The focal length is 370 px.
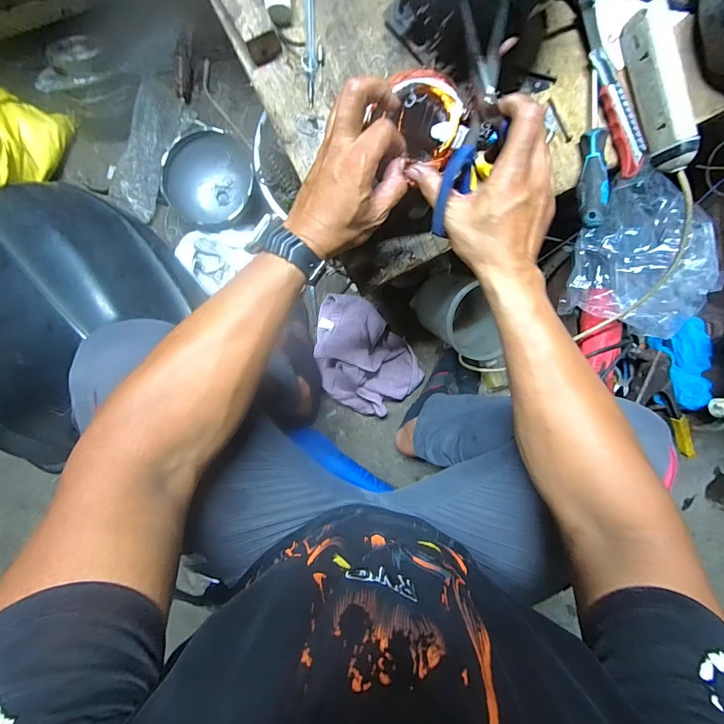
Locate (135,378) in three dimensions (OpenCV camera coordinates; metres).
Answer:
(-0.170, 0.012, 0.278)

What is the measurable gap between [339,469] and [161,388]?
400 millimetres

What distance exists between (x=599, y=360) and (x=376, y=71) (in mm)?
551

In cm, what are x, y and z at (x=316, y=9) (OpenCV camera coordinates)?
(-5.3, -41.7, 43.1)

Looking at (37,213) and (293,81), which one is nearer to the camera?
(293,81)

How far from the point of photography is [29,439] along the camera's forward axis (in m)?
0.51

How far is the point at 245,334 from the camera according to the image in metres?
0.31

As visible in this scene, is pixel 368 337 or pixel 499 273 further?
pixel 368 337

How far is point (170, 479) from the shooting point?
279 millimetres

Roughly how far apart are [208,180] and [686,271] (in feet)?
2.83

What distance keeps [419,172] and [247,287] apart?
0.624ft

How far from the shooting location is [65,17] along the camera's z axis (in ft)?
2.23

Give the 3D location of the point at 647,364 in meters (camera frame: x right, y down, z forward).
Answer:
(0.501, 0.004, 0.638)

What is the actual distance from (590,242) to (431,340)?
1.125 feet

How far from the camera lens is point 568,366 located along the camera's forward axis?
310mm

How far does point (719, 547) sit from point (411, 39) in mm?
1253

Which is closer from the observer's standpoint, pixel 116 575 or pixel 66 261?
pixel 116 575

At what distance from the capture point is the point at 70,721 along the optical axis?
6.34 inches

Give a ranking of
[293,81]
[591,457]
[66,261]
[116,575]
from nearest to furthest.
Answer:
[116,575], [591,457], [293,81], [66,261]

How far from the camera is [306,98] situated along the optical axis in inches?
17.49

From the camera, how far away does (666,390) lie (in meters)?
0.66

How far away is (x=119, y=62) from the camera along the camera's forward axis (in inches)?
25.81

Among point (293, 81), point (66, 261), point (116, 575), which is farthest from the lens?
point (66, 261)
